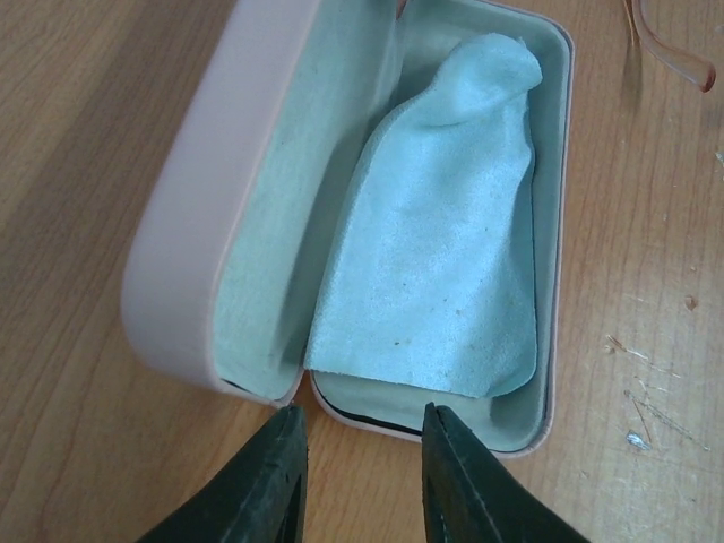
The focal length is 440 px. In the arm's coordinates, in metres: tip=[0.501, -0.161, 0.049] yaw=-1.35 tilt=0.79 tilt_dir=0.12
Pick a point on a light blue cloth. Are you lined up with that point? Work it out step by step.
Light blue cloth: pixel (425, 306)
Where the gripper would land, going straight down: (352, 435)
Error right in the image ≈ 0.020 m
Error up in the image ≈ 0.036 m
Image right, in the arm's axes = (cos(yaw), sin(yaw)) = (cos(-1.35), sin(-1.35)) = (0.219, -0.976)
Image up, in the arm's axes = (-sin(yaw), cos(yaw)) = (0.976, 0.219)
Move = error right × image right + error up × image up = 0.020 × (0.219, -0.976) + 0.036 × (0.976, 0.219) = (0.040, -0.012) m
New position = tip + move = (0.501, -0.161) + (0.040, -0.012) = (0.541, -0.173) m
Length of the move = √(0.040² + (-0.012)²) = 0.042 m
Lined up (within 0.02 m)? 0.042 ≥ 0.02, so no
